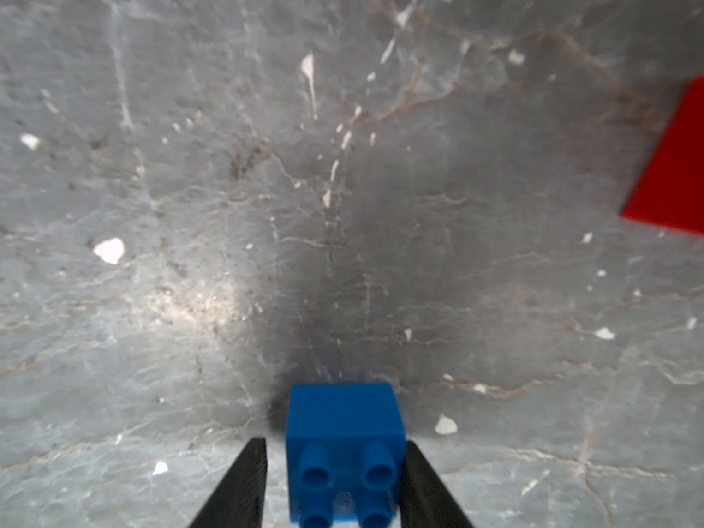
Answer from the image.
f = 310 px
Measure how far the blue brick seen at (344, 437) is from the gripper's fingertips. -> 19 millimetres
